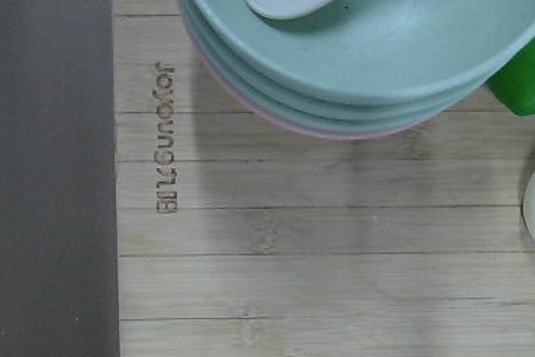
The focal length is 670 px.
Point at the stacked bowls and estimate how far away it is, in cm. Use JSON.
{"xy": [455, 16], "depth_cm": 24.4}
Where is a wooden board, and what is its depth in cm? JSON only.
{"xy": [353, 263], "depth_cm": 32.1}
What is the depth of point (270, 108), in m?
0.240
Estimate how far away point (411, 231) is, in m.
0.320
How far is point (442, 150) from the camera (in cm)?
31.8
